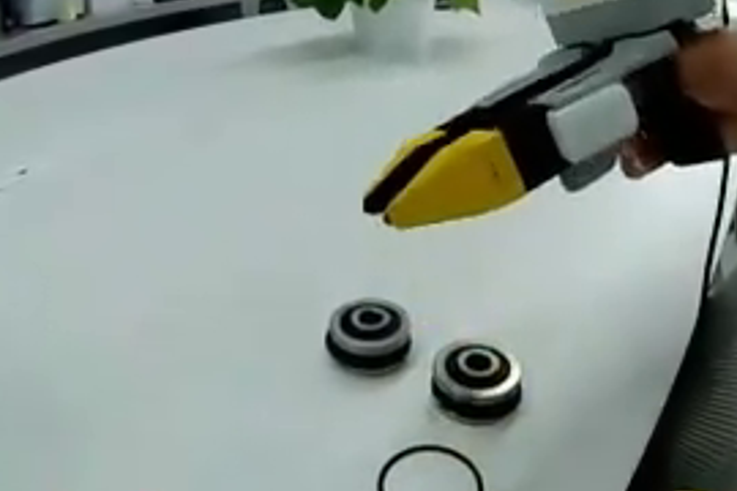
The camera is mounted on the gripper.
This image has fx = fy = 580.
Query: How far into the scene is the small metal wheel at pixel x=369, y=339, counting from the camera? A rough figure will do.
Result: 28 cm, roughly.
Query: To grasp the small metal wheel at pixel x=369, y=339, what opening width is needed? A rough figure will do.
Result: Close to 4 cm.
